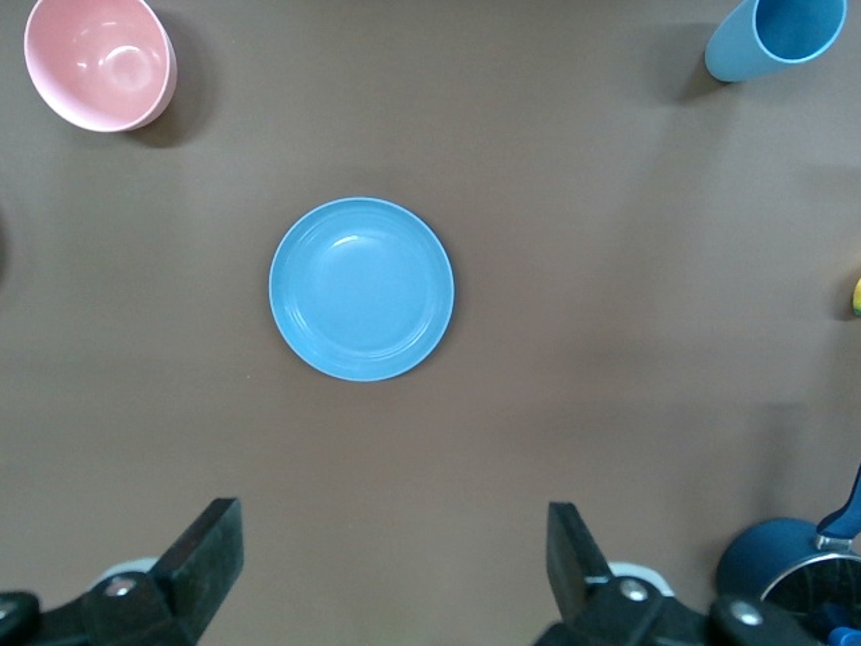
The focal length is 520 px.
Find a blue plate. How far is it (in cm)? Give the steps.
Location: (359, 276)
Opposite edges: (269, 289), (452, 289)
Apparent size = 452 − 269 = 183 px
Real size ≈ 19.9 cm
Depth = focal length × real size / apparent size = 520 × 19.9 / 183 = 56.5 cm
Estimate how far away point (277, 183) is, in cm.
56.2
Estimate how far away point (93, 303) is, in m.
0.585
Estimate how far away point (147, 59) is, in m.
0.528
